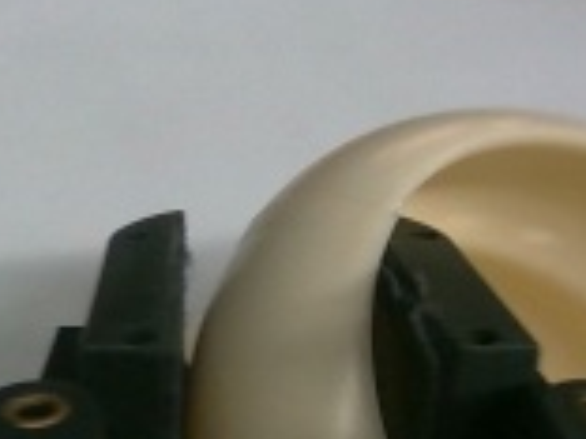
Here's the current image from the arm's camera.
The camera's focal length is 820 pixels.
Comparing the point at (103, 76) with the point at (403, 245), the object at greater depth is the point at (103, 76).
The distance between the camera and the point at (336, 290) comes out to 0.089 meters.
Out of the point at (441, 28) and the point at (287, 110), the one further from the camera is the point at (441, 28).
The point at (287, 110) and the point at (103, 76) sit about 0.057 meters from each other.
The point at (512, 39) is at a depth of 0.325 meters.
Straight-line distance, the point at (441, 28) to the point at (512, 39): 0.032 meters.
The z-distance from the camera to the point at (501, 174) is 0.125 meters.
